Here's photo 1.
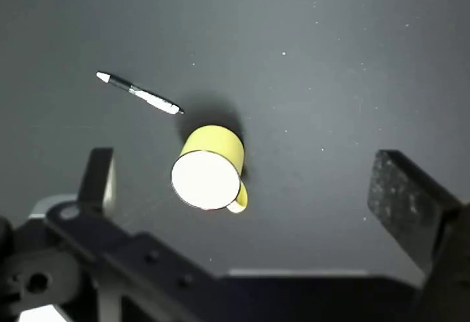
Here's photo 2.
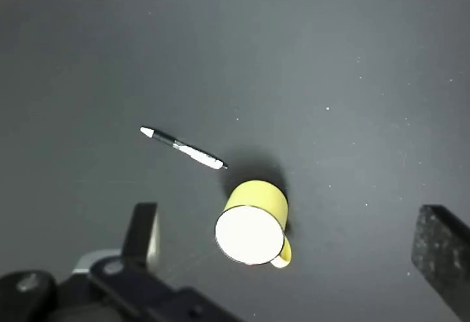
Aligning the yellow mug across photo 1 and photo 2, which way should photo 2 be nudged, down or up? up
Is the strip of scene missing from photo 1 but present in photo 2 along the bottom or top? top
